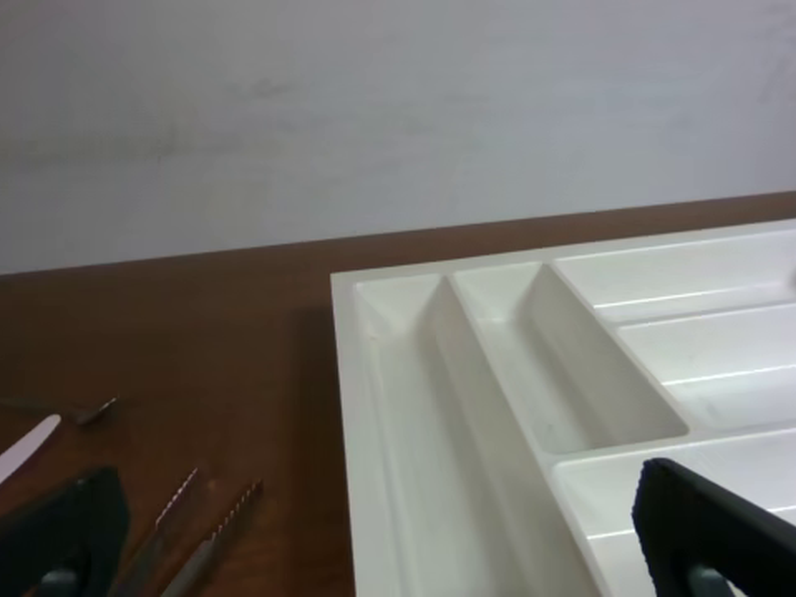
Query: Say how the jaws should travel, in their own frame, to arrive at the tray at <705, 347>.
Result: 218 millimeters right, 117 millimeters down, 243 millimeters forward.
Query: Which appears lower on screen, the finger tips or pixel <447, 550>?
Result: Pixel <447, 550>.
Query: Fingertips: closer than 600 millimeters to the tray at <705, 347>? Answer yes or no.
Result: Yes.
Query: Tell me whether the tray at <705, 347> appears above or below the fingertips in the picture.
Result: Above.
